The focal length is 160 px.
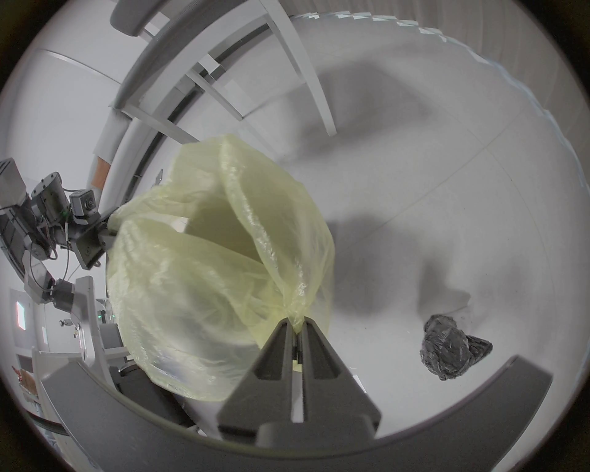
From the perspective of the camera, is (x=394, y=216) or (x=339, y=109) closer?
(x=394, y=216)

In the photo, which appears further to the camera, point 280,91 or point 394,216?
point 280,91

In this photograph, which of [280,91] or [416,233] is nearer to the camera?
[416,233]

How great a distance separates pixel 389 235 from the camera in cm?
31.7

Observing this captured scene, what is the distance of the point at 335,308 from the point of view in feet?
1.123

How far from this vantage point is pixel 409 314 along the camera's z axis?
0.890ft

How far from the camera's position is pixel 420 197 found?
0.968ft

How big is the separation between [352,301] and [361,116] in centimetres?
50.7

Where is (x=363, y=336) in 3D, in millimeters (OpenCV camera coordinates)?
(155, 222, 304)

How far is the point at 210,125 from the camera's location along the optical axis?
776 millimetres

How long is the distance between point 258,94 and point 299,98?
0.296m

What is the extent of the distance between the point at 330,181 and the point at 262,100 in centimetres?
58.8

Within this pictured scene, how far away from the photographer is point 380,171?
1.123 ft

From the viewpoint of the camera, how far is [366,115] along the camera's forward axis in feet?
1.231

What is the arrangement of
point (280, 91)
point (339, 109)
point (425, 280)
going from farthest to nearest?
1. point (280, 91)
2. point (339, 109)
3. point (425, 280)

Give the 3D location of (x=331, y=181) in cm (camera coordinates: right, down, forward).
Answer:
(9.6, -14.2, 39.5)

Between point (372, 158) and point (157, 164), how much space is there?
1.764m

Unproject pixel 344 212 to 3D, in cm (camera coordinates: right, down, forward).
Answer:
(12.0, -5.7, 36.9)

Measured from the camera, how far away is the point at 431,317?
0.793ft

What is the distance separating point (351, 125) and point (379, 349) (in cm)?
58.5

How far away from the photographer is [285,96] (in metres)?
0.536

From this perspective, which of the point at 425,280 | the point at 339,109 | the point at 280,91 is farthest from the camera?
the point at 280,91

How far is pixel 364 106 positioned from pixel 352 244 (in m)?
0.430
